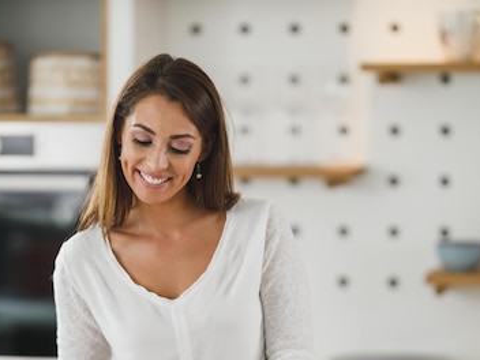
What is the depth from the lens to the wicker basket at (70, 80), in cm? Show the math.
Edge pixels: (27, 85), (104, 85)
Actual size parallel to the image plane: about 23.7 cm
Size in the image = 104 - 27 = 77 px
Focal length: about 1220 px
Distance = focal length * actual size / size in the image = 1220 * 23.7 / 77 = 375.5 cm
